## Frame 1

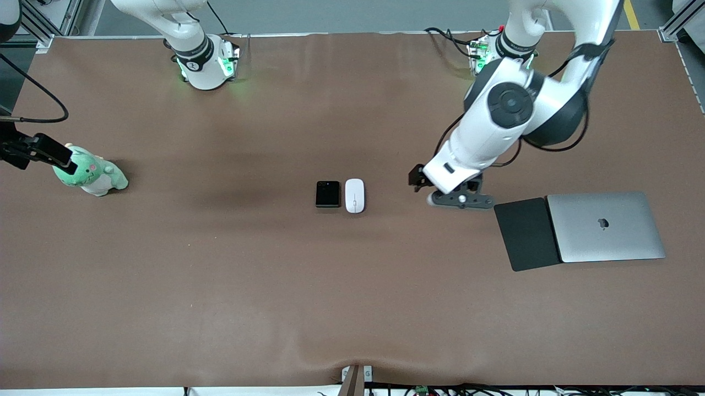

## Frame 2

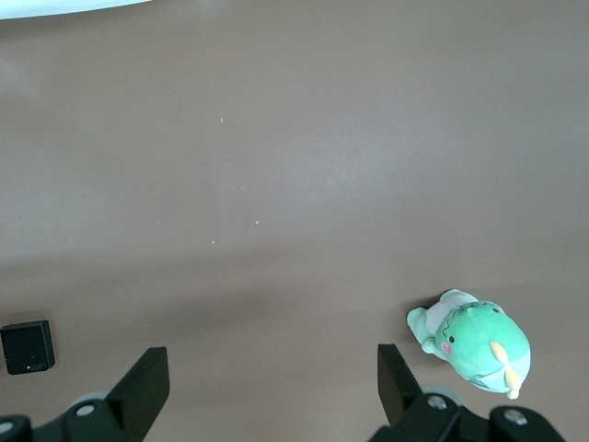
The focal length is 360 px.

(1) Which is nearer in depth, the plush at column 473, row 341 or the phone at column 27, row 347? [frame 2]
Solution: The plush
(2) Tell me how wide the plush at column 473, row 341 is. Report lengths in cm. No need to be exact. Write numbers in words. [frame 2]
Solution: Ten centimetres
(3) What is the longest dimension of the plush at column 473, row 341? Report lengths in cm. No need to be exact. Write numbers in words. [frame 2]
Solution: Fifteen centimetres
